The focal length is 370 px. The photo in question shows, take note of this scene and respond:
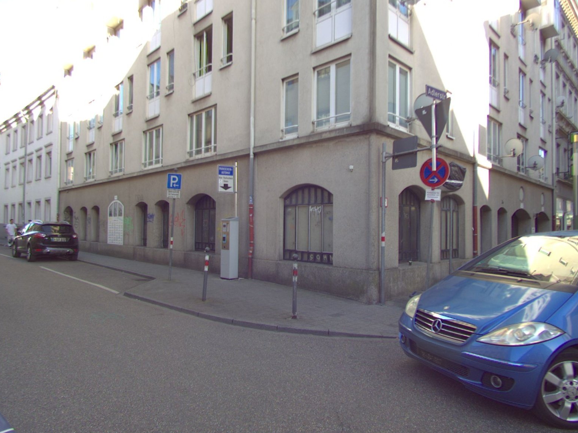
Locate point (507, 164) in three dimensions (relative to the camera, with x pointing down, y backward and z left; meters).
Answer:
(-1.83, -13.92, -7.91)

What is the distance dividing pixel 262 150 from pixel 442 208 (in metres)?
4.98

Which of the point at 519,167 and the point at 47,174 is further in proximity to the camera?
the point at 47,174

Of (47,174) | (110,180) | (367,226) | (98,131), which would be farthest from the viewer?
(47,174)

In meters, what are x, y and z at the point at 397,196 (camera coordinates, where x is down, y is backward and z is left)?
(-0.43, -8.29, -2.38)

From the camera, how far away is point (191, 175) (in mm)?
12316

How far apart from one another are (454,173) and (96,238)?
17687 millimetres

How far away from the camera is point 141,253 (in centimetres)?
1455

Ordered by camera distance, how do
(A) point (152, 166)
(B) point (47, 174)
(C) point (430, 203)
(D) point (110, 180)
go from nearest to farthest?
(C) point (430, 203), (A) point (152, 166), (D) point (110, 180), (B) point (47, 174)

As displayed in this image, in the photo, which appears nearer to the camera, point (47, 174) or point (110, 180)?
point (110, 180)

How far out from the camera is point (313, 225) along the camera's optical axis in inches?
359

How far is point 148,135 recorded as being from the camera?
14766 millimetres

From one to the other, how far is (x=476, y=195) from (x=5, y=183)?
36194 millimetres

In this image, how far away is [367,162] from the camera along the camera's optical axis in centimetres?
786

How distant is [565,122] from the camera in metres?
20.8

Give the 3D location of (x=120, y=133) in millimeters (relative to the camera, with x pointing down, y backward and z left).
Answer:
(-3626, -16392, 7618)

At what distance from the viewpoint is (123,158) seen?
53.3ft

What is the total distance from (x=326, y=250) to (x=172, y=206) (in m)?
6.72

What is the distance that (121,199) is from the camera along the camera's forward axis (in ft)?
53.0

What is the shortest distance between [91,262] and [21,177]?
19262 mm

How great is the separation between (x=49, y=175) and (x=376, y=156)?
24397 mm

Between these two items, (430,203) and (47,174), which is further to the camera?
(47,174)

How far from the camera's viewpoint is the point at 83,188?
63.7ft
